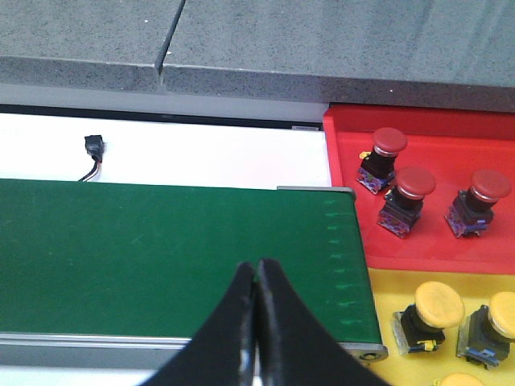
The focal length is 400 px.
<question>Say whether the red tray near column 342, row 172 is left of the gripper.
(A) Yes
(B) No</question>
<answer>(B)</answer>
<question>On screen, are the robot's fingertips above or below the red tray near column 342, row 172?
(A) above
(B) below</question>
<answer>(B)</answer>
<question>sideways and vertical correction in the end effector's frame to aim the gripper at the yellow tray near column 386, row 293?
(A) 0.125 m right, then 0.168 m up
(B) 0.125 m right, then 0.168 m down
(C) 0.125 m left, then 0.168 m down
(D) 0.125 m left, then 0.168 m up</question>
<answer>(B)</answer>
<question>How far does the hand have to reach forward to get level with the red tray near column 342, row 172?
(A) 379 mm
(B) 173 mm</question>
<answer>(A)</answer>
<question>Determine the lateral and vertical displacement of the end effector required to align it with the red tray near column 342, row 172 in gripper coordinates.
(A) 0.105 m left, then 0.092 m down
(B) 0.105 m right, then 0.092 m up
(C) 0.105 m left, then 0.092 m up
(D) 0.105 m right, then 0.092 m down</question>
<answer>(D)</answer>
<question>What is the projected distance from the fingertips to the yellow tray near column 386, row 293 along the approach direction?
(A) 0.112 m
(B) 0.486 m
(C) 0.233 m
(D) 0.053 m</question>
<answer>(C)</answer>
